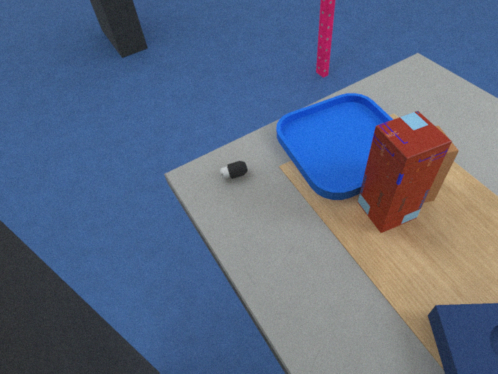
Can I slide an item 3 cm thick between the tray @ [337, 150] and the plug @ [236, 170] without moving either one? yes
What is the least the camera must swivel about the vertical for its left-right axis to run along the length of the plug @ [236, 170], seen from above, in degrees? 19 deg
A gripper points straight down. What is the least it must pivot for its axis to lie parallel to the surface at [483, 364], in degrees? 90 deg
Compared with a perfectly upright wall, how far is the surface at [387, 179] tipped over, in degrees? 0 deg
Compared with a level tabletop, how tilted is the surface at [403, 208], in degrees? 90 deg
